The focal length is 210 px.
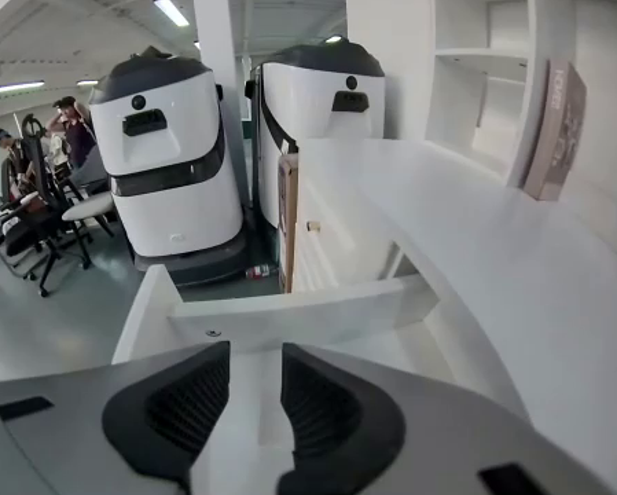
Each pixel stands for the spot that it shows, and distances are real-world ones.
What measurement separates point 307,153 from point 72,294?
5.598 ft

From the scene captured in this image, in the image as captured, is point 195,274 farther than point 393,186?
Yes

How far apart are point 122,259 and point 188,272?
76.7 cm

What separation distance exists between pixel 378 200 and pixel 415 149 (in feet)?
1.205

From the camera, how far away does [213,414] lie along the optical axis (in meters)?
0.084

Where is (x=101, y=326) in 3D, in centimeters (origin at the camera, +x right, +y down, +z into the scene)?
(-110.6, 46.0, 74.3)

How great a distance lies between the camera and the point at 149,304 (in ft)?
0.396

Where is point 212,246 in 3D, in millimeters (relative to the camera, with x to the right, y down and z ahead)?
(-470, -2, 946)

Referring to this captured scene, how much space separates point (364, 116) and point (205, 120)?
65.6cm

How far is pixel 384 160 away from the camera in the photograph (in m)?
0.370

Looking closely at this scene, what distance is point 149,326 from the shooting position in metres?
0.116

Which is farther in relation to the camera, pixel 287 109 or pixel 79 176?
pixel 79 176

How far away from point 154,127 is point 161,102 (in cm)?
9.4

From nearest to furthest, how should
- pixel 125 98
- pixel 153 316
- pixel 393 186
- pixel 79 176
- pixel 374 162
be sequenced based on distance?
pixel 153 316
pixel 393 186
pixel 374 162
pixel 125 98
pixel 79 176

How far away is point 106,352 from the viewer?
65.6 centimetres

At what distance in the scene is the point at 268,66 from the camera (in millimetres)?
698

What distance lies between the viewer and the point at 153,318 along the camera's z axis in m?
0.123

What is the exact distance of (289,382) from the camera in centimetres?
9.9

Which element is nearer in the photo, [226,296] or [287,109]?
[287,109]

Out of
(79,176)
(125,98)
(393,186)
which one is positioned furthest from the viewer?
(79,176)

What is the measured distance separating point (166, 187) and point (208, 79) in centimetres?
47.4

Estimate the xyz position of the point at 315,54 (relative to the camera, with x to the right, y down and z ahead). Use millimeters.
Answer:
(65, -712, 617)

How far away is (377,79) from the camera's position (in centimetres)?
73.7
